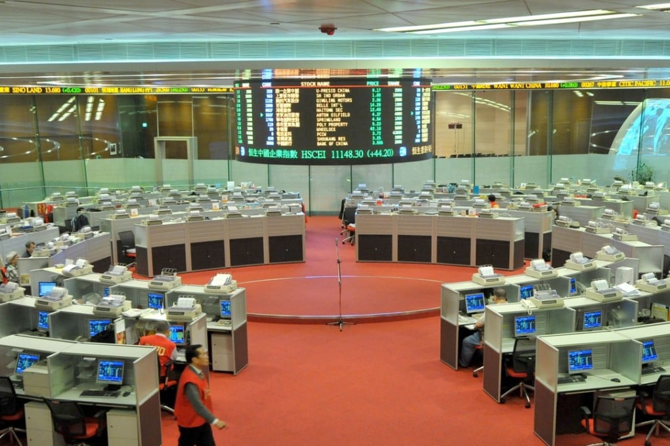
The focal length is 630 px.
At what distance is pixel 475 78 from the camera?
14648 millimetres

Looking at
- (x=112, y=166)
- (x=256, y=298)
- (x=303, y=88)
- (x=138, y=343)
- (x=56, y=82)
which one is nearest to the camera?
(x=138, y=343)

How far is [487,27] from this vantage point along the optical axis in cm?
849

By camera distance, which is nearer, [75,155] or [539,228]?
[539,228]

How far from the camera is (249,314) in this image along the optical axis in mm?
10898

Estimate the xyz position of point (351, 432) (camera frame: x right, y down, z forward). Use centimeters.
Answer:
(18, 229, 689)

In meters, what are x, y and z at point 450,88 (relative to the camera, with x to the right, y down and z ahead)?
(3.95, -4.58, 21.52)

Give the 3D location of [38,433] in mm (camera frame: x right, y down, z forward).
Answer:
(-3000, 2130, 6383)

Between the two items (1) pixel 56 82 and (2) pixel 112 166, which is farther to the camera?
(2) pixel 112 166

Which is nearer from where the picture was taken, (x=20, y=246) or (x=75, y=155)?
(x=20, y=246)

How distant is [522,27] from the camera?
874 cm

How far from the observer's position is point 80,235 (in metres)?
12.9

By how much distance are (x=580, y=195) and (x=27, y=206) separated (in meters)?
15.3

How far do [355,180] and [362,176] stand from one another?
316mm

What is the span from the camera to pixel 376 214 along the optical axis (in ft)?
49.0

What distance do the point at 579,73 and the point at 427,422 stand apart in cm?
946

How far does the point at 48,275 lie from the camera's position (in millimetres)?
9922

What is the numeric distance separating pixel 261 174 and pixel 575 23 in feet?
52.2

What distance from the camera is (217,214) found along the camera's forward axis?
1515 cm

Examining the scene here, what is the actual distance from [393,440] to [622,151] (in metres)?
20.2

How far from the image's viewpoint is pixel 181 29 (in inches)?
324

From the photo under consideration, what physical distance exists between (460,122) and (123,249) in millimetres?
14124

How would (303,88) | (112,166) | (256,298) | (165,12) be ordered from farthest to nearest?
(112,166) → (256,298) → (303,88) → (165,12)
